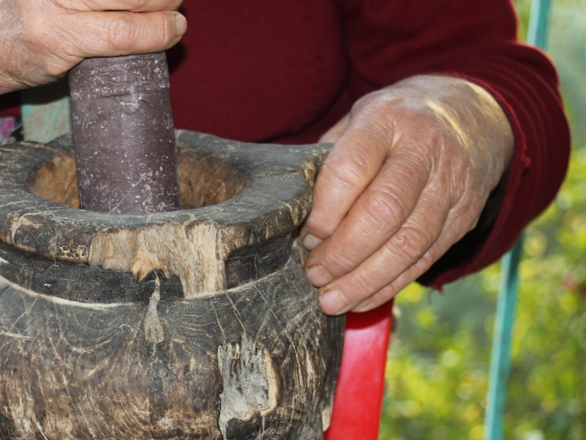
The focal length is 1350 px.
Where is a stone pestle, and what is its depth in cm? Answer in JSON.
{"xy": [125, 133], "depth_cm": 78.3}
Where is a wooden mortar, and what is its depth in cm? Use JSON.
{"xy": [143, 348], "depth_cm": 72.8}
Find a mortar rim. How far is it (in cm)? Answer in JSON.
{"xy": [78, 227], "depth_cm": 72.0}
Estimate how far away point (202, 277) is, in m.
0.73
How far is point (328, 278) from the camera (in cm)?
84.0
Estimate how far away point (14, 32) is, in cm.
81.0
